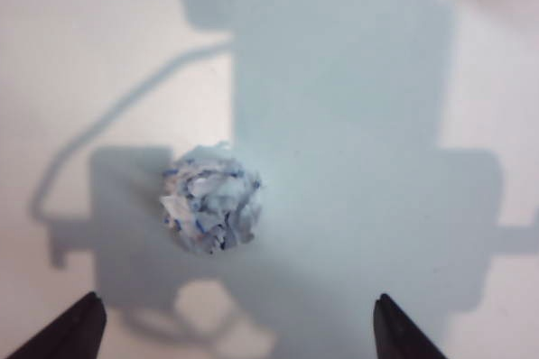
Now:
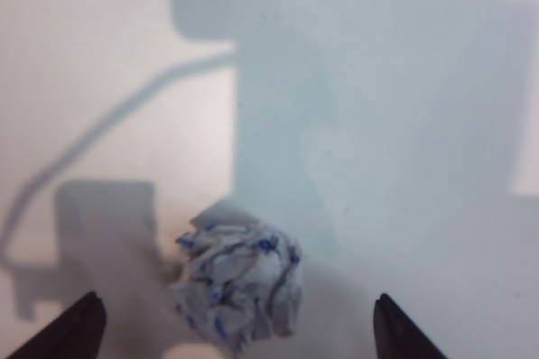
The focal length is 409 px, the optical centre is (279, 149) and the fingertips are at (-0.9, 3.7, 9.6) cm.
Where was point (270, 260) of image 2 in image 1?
[237, 182]
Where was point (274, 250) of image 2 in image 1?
[241, 177]
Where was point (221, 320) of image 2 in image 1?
[200, 221]
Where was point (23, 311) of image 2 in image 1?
[56, 260]
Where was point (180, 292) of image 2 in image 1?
[169, 201]
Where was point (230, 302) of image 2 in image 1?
[207, 209]
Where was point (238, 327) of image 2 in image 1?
[213, 226]
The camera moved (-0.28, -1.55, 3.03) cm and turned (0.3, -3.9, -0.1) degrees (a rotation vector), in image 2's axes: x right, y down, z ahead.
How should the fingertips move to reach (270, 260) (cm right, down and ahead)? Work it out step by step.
Match in image 1: (237, 182)
Lens distortion: small
Corrected for the turn = (237, 182) rotated by (-0.3, 3.9, 0.1) degrees = (265, 184)
Parallax in y = 184 − 260 = -76 px
Pixels from centre = 184 − 149 = 35 px
Depth = (focal length × move down − pixels from centre × move ahead) / parallax = (409 × (-1.55) − 35 × 3.03) / (-76) = (-633.95 − 106.05) / (-76) = -740 / (-76) = 9.7 cm
Right of the camera = (x − centre x) × depth / focal length = (270 − 279) × 9.7 / 409 = -0.2 cm
Down from the camera = (y − centre y) × depth / focal length = (260 − 149) × 9.7 / 409 = 2.6 cm
Offset = (right, down, depth) − fingertips = (-0.2, 2.6, 9.7) − (-0.9, 3.7, 9.6) = (0.7, -1.1, 0.1) cm
If I closed now, would that point be between the fingertips? maybe
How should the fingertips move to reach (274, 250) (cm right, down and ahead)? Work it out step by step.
Match in image 1: (241, 177)
Lens distortion: small
Corrected for the turn = (241, 177) rotated by (-0.3, 3.9, 0.1) degrees = (269, 179)
Parallax in y = 179 − 250 = -71 px
Pixels from centre = 179 − 149 = 30 px
Depth = (focal length × move down − pixels from centre × move ahead) / parallax = (409 × (-1.55) − 30 × 3.03) / (-71) = (-633.95 − 90.9) / (-71) = -724.85 / (-71) = 10.2 cm
Right of the camera = (x − centre x) × depth / focal length = (274 − 279) × 10.2 / 409 = -0.1 cm
Down from the camera = (y − centre y) × depth / focal length = (250 − 149) × 10.2 / 409 = 2.5 cm
Offset = (right, down, depth) − fingertips = (-0.1, 2.5, 10.2) − (-0.9, 3.7, 9.6) = (0.8, -1.2, 0.6) cm
If I closed now, would that point be between the fingertips? maybe
